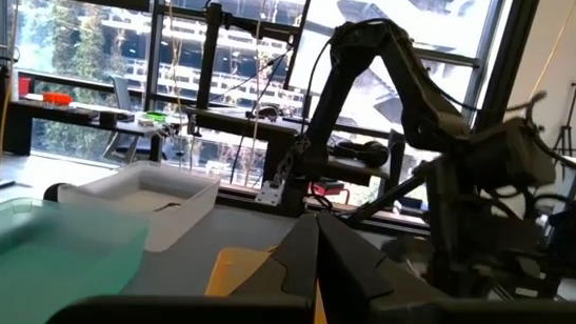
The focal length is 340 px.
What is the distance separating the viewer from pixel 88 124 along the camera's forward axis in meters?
1.981

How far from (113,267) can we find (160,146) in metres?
2.079

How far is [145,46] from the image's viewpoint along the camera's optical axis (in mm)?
3175

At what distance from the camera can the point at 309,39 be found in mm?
1223

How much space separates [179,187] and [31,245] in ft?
1.022

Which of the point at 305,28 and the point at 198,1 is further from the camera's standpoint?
the point at 198,1

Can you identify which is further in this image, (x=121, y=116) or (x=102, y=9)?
(x=102, y=9)

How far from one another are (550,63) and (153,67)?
3614 millimetres

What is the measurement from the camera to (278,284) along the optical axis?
0.201 feet

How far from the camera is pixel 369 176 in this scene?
114.7cm

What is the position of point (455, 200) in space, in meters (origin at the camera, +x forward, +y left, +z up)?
(0.385, -0.189, -0.044)

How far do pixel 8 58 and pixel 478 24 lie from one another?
12.187 feet

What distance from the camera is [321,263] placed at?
87 millimetres

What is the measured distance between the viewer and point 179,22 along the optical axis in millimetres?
3138

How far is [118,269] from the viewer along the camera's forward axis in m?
0.380

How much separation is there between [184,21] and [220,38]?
209.5 centimetres

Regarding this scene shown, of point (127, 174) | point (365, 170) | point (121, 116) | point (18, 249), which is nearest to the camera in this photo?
point (18, 249)

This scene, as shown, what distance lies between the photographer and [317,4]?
1.189m

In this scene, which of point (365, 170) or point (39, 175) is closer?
point (365, 170)

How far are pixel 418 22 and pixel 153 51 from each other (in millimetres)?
2506

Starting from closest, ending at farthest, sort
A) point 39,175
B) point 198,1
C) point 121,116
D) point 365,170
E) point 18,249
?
point 18,249
point 365,170
point 121,116
point 39,175
point 198,1

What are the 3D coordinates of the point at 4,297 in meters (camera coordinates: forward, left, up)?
(0.349, 0.299, -0.143)

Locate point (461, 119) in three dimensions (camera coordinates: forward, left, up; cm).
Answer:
(44.7, -22.6, 5.5)
